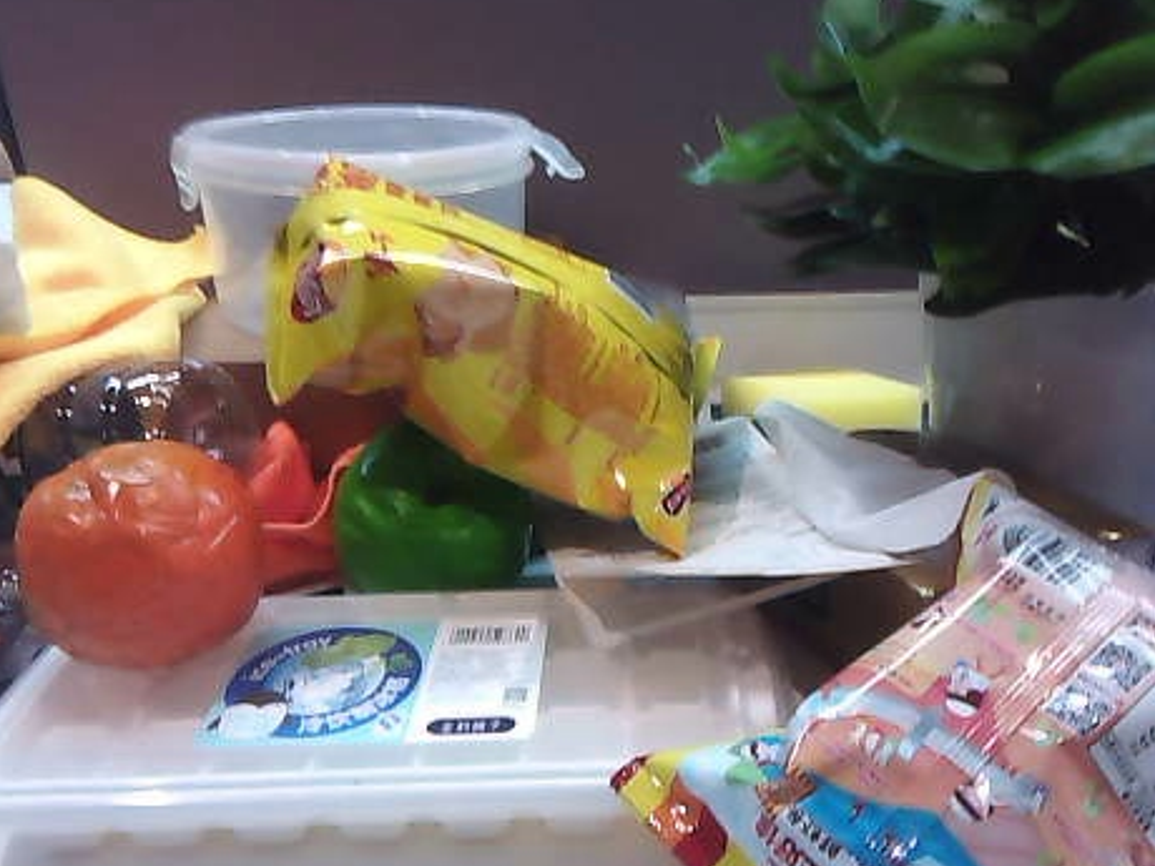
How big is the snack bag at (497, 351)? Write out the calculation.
Actual size ≈ 15.5 cm
Edge pixels: (273, 266), (691, 426)
Size in the image = √((691 − 273)² + (426 − 266)²) = 448 px
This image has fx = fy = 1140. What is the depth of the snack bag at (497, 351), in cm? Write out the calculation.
Depth = focal length × actual size ÷ size in the image = 1140 × 15.5 ÷ 448 = 39.4 cm
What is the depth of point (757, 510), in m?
0.43
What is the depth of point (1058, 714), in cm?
27.0
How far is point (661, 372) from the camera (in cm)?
42.1
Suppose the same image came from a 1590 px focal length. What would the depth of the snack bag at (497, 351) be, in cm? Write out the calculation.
Depth = focal length × actual size ÷ size in the image = 1590 × 15.5 ÷ 448 = 55.0 cm
